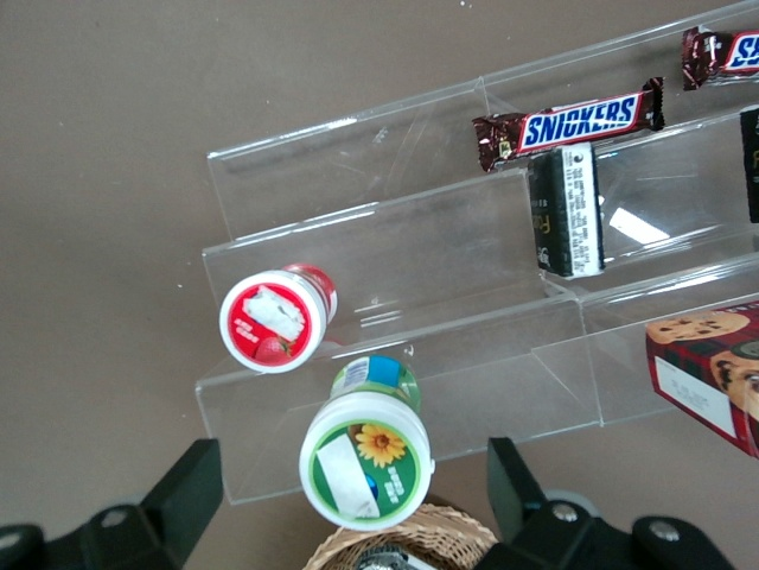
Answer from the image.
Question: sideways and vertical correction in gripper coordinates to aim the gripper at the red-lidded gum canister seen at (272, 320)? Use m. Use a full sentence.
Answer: The alignment correction needed for the red-lidded gum canister seen at (272, 320) in the tool frame is 0.051m to the left and 0.024m up.

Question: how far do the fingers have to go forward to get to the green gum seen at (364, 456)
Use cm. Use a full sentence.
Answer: The axial distance from the jaws to the green gum seen at (364, 456) is 2.7cm.

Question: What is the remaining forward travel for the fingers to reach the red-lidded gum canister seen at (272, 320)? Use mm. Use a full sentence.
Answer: The fingertips would come level with the red-lidded gum canister seen at (272, 320) after a forward move of 91mm.

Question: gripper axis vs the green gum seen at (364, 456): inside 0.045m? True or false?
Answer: True.

